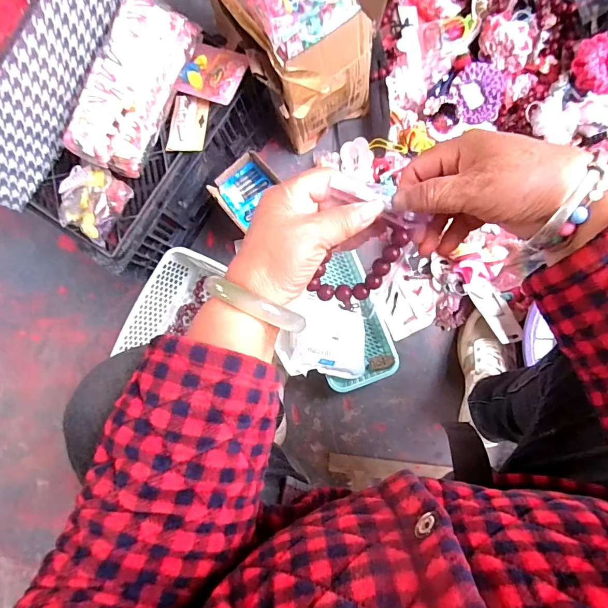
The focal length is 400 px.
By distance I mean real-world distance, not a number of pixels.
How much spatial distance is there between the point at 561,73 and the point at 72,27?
2.557ft

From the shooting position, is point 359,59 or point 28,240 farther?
point 28,240

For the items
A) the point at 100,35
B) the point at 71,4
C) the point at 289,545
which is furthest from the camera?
the point at 100,35

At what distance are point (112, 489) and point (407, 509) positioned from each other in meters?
0.174

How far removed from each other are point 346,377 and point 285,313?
45.7cm

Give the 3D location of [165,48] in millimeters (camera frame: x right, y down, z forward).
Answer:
(-186, -343, 565)

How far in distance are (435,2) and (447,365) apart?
68.8 centimetres

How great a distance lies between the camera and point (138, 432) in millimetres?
241

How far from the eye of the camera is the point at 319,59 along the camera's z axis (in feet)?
1.838

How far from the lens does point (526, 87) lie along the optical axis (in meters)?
0.748

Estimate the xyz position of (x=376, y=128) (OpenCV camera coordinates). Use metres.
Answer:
(0.135, -0.321, 0.750)

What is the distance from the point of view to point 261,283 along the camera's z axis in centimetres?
25.5

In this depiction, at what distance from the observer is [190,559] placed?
0.235m

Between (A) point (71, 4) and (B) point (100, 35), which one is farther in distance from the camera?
(B) point (100, 35)

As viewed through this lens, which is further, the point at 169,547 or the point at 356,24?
the point at 356,24

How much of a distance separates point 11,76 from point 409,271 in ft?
2.030

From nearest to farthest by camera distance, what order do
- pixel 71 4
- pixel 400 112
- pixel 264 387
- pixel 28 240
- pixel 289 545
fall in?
pixel 289 545 < pixel 264 387 < pixel 71 4 < pixel 400 112 < pixel 28 240

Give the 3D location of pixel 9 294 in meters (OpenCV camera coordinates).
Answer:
(-0.602, -0.017, 0.840)

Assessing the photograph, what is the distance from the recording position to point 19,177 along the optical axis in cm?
59.5

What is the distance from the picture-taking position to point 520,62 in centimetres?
72.9

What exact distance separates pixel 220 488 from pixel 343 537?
80mm

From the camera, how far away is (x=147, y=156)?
2.054 feet

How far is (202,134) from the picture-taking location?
0.624m
